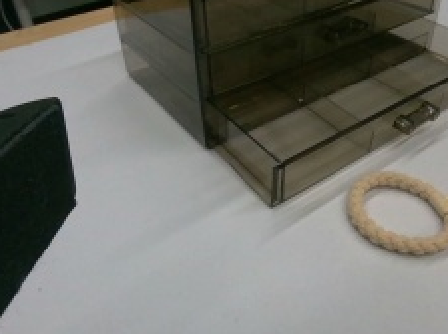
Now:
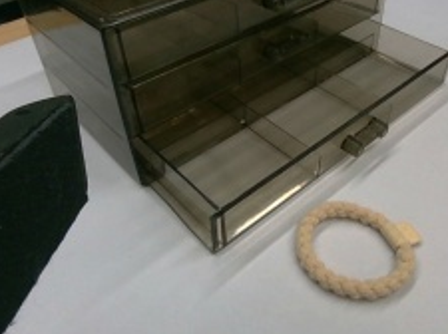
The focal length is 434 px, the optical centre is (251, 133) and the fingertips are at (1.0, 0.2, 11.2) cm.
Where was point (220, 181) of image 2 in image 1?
[278, 150]
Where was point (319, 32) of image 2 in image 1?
[376, 24]
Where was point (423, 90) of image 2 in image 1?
out of view
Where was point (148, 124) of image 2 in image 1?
[218, 91]
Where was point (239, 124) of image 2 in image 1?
[297, 103]
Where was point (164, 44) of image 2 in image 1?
[240, 18]
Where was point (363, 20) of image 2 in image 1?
[417, 19]
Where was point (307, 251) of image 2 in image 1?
[359, 210]
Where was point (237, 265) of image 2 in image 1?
[293, 218]
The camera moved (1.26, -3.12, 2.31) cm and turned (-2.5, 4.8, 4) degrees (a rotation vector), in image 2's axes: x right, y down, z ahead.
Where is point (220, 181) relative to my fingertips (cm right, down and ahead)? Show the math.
Match in image 1: (278, 150)
Lens distortion: small
With the camera's turn undone = (278, 150) rotated by (2.5, -4.8, -4) degrees = (242, 130)
Disparity in y = 130 - 181 = -51 px
Pixels from centre = 130 - 133 = -3 px
Depth = (focal length * move down - pixels from centre * move ahead) / disparity = (434 * (-3.12) - (-3) * 2.31) / (-51) = (-1354.08 - (-6.93)) / (-51) = -1347.15 / (-51) = 26.4 cm
Right of the camera = (x - centre x) * depth / focal length = (220 - 251) * 26.4 / 434 = -1.9 cm
Down from the camera = (y - centre y) * depth / focal length = (181 - 133) * 26.4 / 434 = 2.9 cm
Offset = (right, down, depth) - fingertips = (-1.9, 2.9, 26.4) - (1.0, 0.2, 11.2) = (-2.9, 2.7, 15.2) cm
Between the fingers? no
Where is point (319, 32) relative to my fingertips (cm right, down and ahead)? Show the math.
Match in image 1: (376, 24)
Lens distortion: small
With the camera's turn undone = (376, 24) rotated by (2.5, -4.8, -4) degrees = (330, -1)
Disparity in y = -1 - 32 = -33 px
Pixels from centre = -1 - 133 = -134 px
Depth = (focal length * move down - pixels from centre * move ahead) / disparity = (434 * (-3.12) - (-134) * 2.31) / (-33) = (-1354.08 - (-309.54)) / (-33) = -1044.54 / (-33) = 31.7 cm
Right of the camera = (x - centre x) * depth / focal length = (319 - 251) * 31.7 / 434 = 5.0 cm
Down from the camera = (y - centre y) * depth / focal length = (32 - 133) * 31.7 / 434 = -7.4 cm
Offset = (right, down, depth) - fingertips = (5.0, -7.4, 31.7) - (1.0, 0.2, 11.2) = (4.0, -7.6, 20.5) cm
Between the fingers? no
